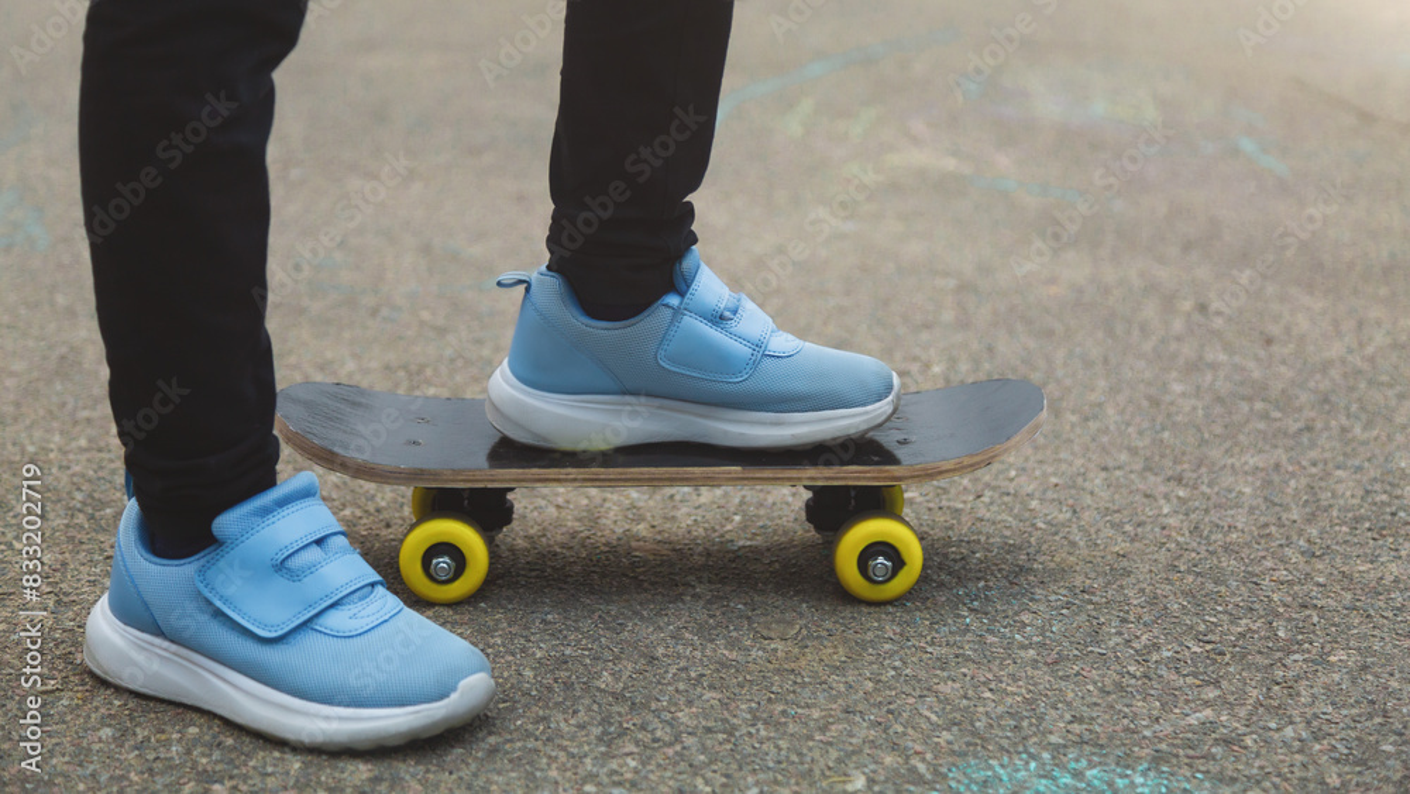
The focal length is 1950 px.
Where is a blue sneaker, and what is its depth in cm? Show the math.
Location: (281, 631)
Opposite edges: (112, 583), (492, 693)
Apparent span = √((492 - 112)² + (693 - 583)²) = 396 px
Actual span ≈ 19.6 cm
Depth = focal length × actual span / apparent span = 1950 × 19.6 / 396 = 96.5 cm
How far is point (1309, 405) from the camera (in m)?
1.447
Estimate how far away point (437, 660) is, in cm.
95.3
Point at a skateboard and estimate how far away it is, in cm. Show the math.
Location: (501, 466)
Opposite edges: (286, 443), (1031, 437)
Apparent span = √((1031 - 286)² + (443 - 437)²) = 745 px
Actual span ≈ 42.7 cm
Depth = focal length × actual span / apparent span = 1950 × 42.7 / 745 = 111.8 cm
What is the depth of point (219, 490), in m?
0.951
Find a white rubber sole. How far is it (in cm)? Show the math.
Location: (666, 419)
Opposite edges: (485, 411), (883, 422)
Apparent span = √((883 - 485)² + (422 - 411)²) = 398 px
Actual span ≈ 22.9 cm
Depth = focal length × actual span / apparent span = 1950 × 22.9 / 398 = 112.2 cm
